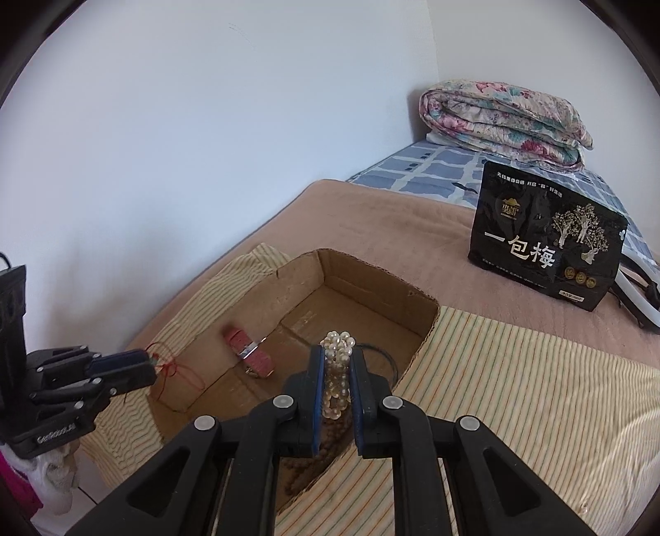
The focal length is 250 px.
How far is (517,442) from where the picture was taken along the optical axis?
0.15m

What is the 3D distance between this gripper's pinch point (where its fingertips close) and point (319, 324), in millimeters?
163

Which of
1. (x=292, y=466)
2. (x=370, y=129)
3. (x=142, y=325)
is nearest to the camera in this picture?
(x=292, y=466)

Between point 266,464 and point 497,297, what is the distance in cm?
33.1

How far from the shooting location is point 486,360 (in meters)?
0.23

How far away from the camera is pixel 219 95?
31.8 cm

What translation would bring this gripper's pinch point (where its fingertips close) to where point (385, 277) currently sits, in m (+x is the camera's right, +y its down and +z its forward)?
(0.054, -0.046, 0.126)

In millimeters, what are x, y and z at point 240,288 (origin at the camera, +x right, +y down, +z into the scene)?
(-136, 3, 365)

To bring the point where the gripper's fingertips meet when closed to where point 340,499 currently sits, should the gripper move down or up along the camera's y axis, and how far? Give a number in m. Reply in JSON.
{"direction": "down", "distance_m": 0.144}

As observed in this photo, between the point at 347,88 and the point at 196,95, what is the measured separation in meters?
0.43

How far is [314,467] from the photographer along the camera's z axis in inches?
6.95

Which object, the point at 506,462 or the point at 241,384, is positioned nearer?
the point at 506,462

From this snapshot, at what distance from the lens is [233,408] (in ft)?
0.75

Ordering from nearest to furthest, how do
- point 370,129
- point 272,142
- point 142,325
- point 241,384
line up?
1. point 241,384
2. point 142,325
3. point 272,142
4. point 370,129

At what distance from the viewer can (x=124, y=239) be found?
294 millimetres

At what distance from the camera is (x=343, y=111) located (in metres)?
0.57

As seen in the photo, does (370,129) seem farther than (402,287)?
Yes

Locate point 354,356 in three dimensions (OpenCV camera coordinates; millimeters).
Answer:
(11, 32, 112)

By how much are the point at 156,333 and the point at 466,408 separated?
16.95 inches

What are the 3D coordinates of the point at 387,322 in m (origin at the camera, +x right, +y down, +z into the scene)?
(0.063, 0.040, 0.281)

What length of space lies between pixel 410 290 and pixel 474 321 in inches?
4.03

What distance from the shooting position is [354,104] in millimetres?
590

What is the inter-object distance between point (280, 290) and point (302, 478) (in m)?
0.20

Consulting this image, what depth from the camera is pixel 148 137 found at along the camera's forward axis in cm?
26.1

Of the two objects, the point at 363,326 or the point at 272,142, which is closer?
the point at 363,326

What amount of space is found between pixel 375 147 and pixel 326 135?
0.25 metres

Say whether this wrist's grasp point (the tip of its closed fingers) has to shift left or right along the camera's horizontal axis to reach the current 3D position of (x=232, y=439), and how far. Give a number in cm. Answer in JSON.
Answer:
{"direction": "left", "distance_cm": 3.2}
